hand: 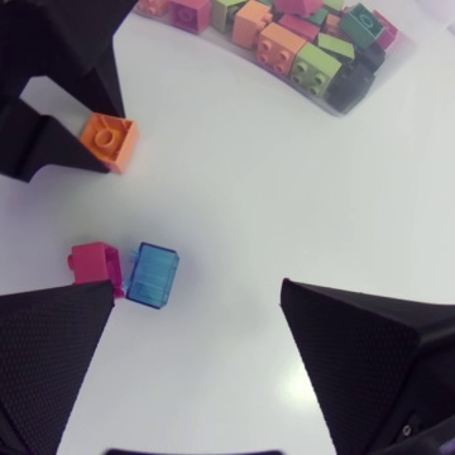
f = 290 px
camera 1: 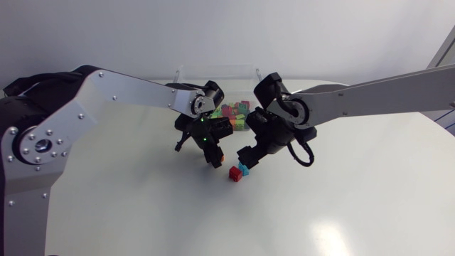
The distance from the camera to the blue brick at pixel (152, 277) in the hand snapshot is 5.6in.
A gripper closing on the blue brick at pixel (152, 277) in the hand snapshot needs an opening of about 0.8in.
